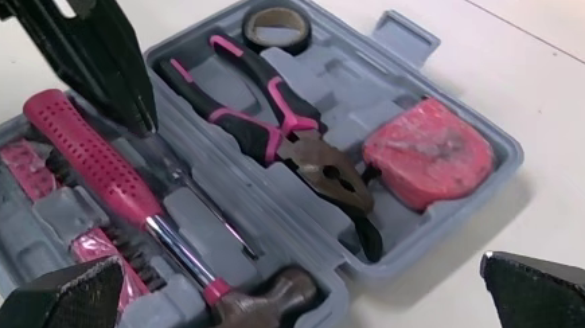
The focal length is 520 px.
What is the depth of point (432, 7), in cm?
36.5
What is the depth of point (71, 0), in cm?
20.3
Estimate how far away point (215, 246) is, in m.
0.25
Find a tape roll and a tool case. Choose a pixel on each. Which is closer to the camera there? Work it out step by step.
Tape roll: at (281, 27), depth ≈ 34.4 cm
Tool case: at (359, 79), depth ≈ 31.1 cm
Comparison: 31.1 < 34.4
Closer: tool case
